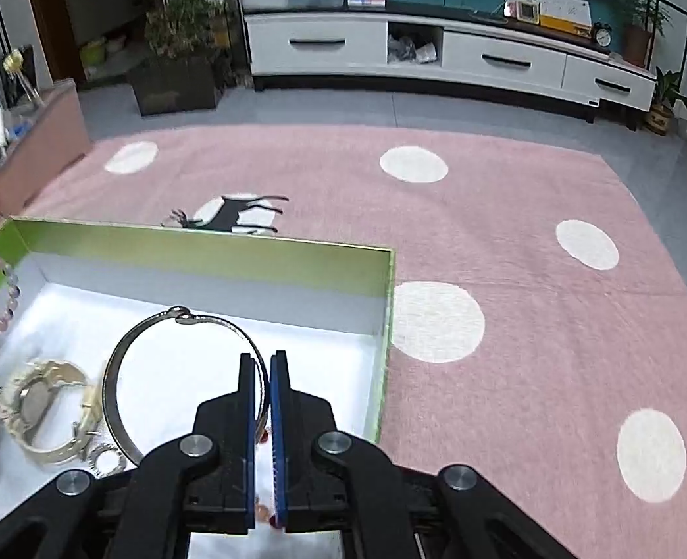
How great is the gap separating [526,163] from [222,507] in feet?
1.500

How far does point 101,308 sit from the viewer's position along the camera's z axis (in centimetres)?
25.7

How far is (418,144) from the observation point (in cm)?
43.3

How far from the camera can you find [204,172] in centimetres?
39.2

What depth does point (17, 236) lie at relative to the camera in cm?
23.0

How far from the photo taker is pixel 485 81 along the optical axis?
5.125ft

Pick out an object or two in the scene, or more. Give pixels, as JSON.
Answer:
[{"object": "thin silver bangle", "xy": [138, 353]}]

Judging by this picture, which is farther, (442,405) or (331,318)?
(331,318)

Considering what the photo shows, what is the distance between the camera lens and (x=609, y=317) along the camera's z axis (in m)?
0.270

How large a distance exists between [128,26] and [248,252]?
3.771 metres

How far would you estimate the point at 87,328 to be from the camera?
24.4cm

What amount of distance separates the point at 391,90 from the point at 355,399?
1.731m

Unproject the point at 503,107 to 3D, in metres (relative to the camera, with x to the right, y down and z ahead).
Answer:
(0.765, -0.758, 1.639)

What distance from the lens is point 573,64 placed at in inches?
56.61

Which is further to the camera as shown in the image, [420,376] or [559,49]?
[559,49]

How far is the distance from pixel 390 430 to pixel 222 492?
159 millimetres

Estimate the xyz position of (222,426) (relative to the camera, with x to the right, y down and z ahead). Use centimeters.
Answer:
(-2.7, 3.5, 8.7)

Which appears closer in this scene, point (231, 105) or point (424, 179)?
point (424, 179)
